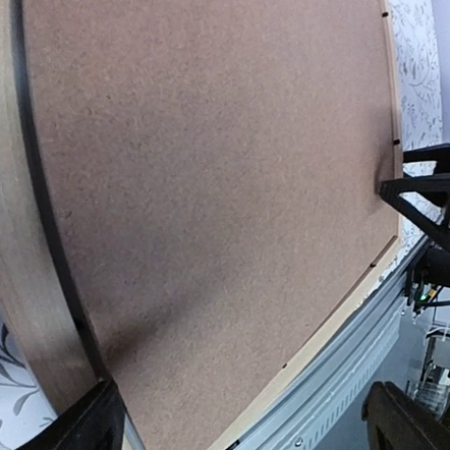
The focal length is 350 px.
Distance from the jaw tips to the brown backing board at x=215, y=125 along the approach axis, in meters?
0.077 m.
For the fingers to point straight at the brown backing board at x=215, y=125, how much horizontal and vertical travel is needed, in meters?
Left by 0.013 m, then up by 0.066 m.
